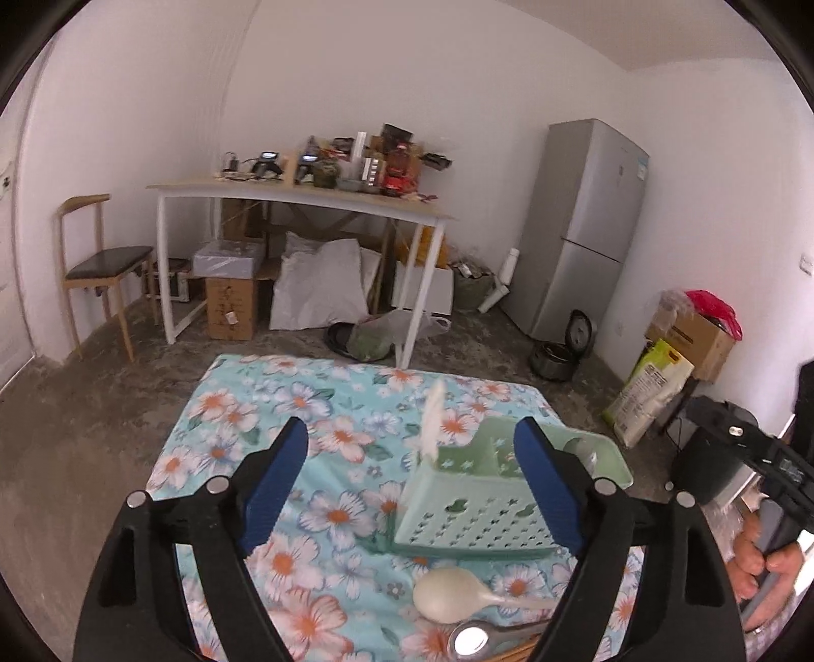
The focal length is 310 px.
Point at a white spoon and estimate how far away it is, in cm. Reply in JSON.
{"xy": [448, 593], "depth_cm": 19.5}
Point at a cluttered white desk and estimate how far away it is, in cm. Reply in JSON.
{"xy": [304, 193], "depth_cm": 90.7}
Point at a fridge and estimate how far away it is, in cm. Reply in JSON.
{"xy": [584, 229], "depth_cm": 165.0}
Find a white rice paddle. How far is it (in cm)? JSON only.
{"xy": [433, 422], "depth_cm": 19.0}
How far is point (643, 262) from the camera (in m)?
1.659
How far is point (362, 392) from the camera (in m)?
0.405
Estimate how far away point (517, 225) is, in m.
2.158
